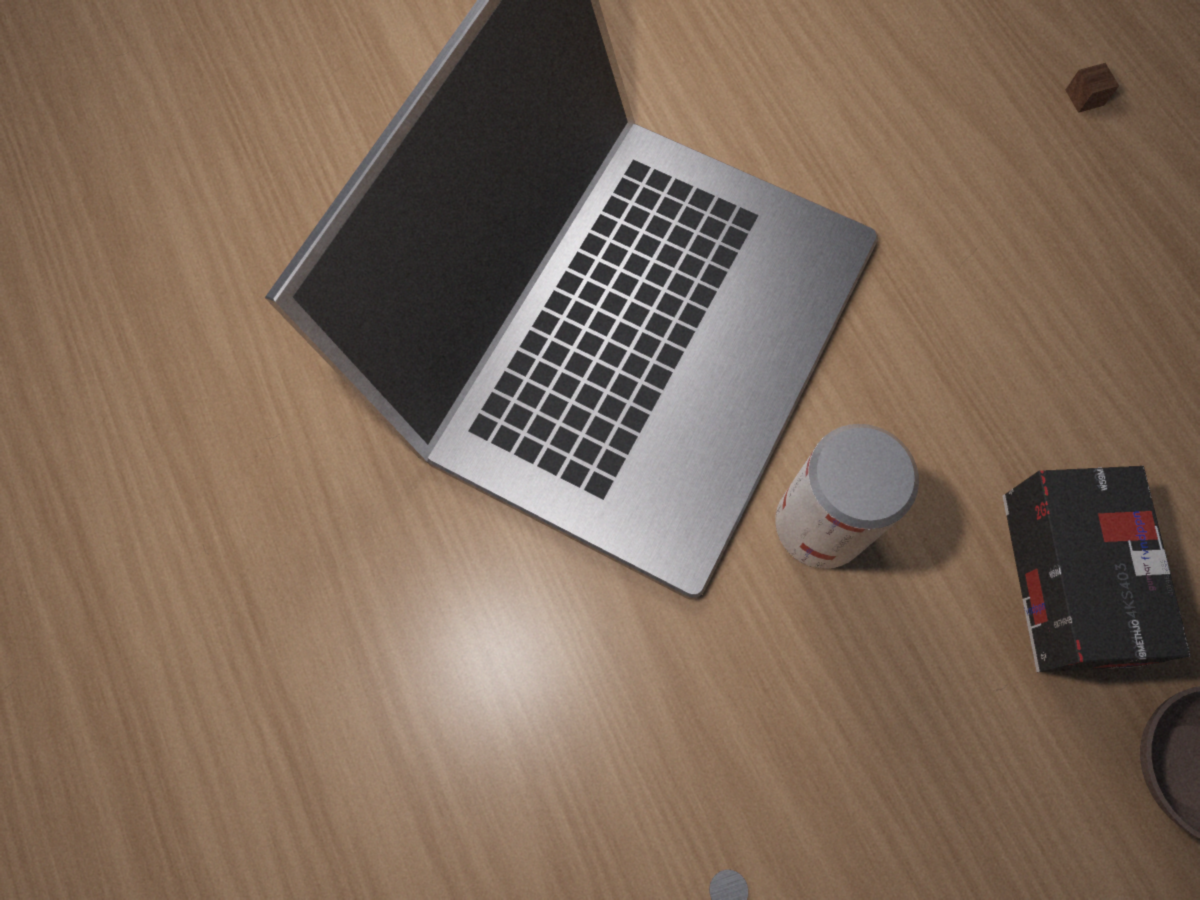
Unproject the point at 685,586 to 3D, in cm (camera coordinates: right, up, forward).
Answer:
(5.9, -9.4, 66.1)

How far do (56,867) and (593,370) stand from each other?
48.2cm

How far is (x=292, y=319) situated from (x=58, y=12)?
20.65 inches

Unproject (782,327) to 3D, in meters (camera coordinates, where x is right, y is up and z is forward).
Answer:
(0.138, 0.093, 0.725)

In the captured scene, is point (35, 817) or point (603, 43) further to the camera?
point (603, 43)

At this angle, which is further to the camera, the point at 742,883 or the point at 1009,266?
the point at 1009,266

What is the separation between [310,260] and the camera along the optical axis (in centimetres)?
52.9

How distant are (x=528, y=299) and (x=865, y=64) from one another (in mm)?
364

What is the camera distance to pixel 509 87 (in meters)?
0.628

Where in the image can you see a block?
[1092, 87]

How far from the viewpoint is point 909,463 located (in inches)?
22.64

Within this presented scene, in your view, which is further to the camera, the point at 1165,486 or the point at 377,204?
the point at 1165,486

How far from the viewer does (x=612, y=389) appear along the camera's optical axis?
707 millimetres

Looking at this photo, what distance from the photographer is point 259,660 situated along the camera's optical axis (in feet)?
2.151

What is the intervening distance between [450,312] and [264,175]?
0.249 meters

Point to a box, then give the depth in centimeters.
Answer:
(1093, 570), 61.6 centimeters

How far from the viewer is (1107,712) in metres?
0.647

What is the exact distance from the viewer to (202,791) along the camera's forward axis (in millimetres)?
628

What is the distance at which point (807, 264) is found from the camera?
0.743 meters
